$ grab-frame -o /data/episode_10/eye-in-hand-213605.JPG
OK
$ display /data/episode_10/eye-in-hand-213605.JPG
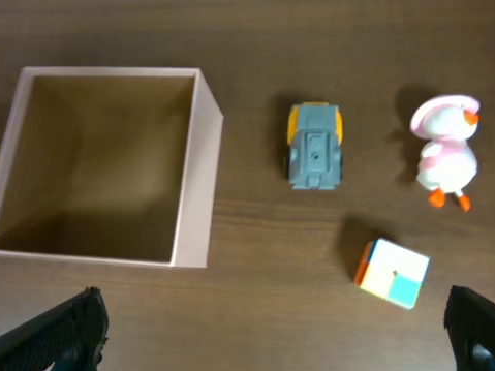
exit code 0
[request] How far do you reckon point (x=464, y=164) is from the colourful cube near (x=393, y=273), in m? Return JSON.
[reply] {"estimate_m": 0.132}
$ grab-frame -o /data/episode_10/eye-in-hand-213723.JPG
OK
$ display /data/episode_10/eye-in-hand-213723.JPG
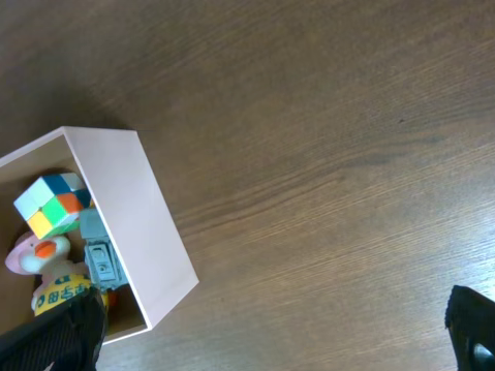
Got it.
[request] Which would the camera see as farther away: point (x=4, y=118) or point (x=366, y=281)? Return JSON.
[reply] {"estimate": "point (x=4, y=118)"}
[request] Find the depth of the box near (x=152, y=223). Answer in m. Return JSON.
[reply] {"estimate_m": 0.342}
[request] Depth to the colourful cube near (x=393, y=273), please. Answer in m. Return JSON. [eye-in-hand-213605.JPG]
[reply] {"estimate_m": 0.305}
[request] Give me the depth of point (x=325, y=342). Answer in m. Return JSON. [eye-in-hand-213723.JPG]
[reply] {"estimate_m": 0.356}
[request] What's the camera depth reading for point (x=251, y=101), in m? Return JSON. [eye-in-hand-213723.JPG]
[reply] {"estimate_m": 0.346}
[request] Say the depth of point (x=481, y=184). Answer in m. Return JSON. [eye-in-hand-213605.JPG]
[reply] {"estimate_m": 0.359}
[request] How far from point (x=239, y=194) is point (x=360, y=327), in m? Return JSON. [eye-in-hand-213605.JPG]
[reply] {"estimate_m": 0.195}
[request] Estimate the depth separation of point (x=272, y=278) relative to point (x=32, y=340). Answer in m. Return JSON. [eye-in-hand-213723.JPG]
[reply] {"estimate_m": 0.293}
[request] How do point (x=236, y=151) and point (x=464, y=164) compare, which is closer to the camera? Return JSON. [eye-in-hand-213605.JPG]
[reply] {"estimate": "point (x=464, y=164)"}
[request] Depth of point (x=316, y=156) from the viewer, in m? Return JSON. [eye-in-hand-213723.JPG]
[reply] {"estimate_m": 0.336}
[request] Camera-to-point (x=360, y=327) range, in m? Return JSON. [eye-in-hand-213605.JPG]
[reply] {"estimate_m": 0.343}
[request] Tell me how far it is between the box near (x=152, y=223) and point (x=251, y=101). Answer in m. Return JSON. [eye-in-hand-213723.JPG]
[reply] {"estimate_m": 0.159}
